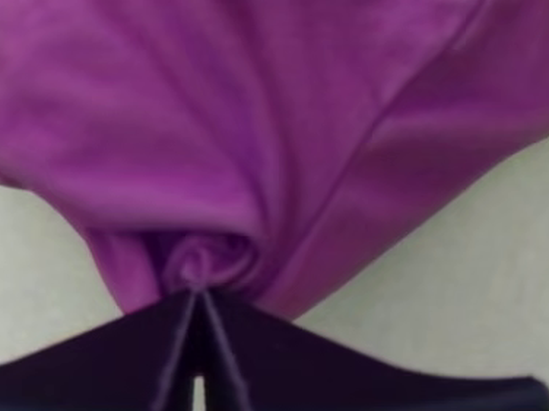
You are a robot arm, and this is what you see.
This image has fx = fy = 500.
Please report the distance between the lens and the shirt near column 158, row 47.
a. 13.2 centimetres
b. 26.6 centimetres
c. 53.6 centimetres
a. 13.2 centimetres
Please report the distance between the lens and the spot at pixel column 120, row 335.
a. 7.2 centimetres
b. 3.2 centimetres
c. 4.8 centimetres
a. 7.2 centimetres
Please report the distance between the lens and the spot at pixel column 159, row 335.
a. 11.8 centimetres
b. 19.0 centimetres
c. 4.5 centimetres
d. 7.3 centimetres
d. 7.3 centimetres
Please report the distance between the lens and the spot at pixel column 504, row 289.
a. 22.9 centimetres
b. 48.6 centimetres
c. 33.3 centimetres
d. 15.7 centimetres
a. 22.9 centimetres
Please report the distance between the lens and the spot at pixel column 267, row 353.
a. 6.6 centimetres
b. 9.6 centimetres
a. 6.6 centimetres
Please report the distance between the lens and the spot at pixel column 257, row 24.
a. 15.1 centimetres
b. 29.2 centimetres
a. 15.1 centimetres
